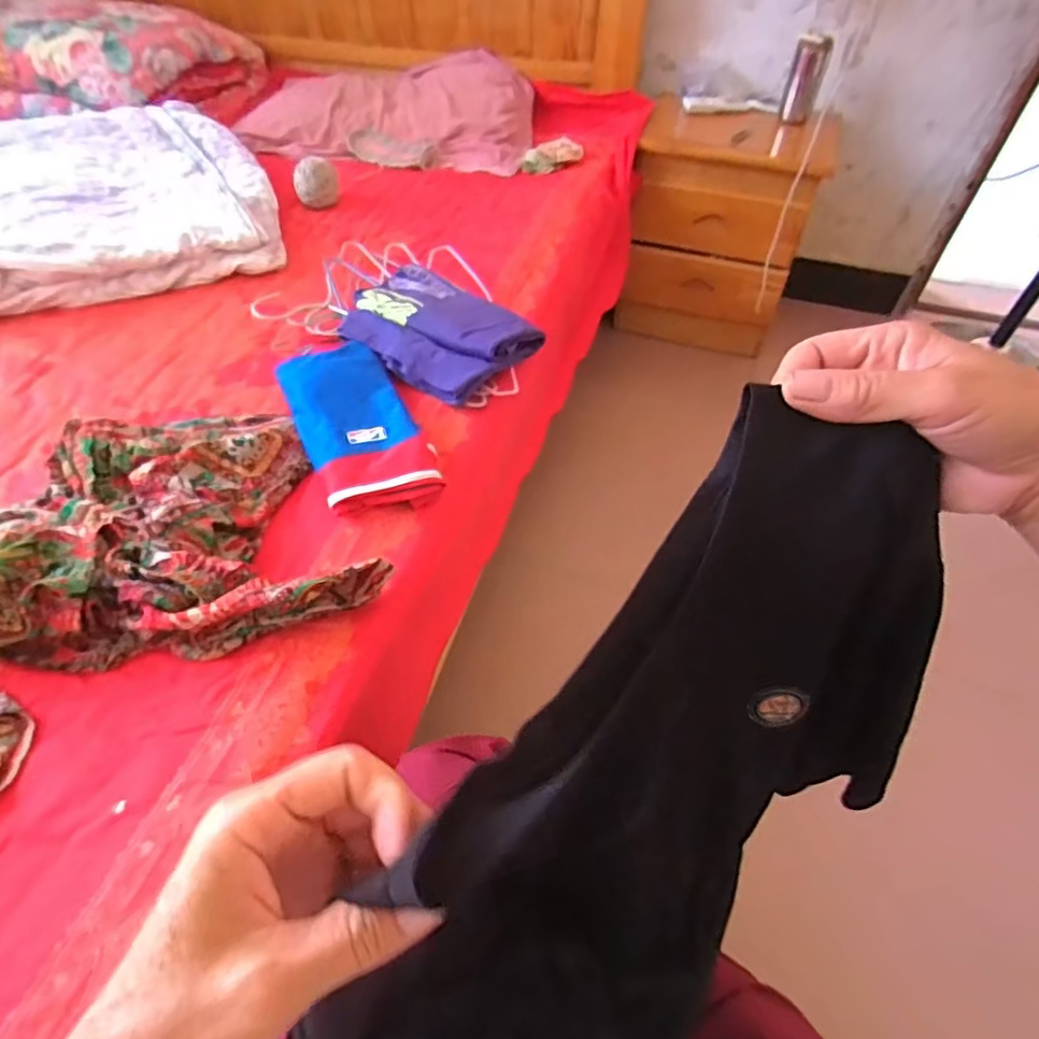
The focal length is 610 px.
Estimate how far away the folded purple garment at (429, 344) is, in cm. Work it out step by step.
Edges: (358, 291), (511, 369)
Physical size ≈ 24.9 cm
Size in pixels = sqrt((511 - 358)^2 + (369 - 291)^2) = 172 px
Distance = focal length * physical size / size in pixels = 610 * 24.9 / 172 = 88.3 cm
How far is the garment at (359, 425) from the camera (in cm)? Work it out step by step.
Edges: (323, 350), (389, 502)
Physical size ≈ 20.6 cm
Size in pixels = sqrt((389 - 323)^2 + (502 - 350)^2) = 166 px
Distance = focal length * physical size / size in pixels = 610 * 20.6 / 166 = 75.7 cm
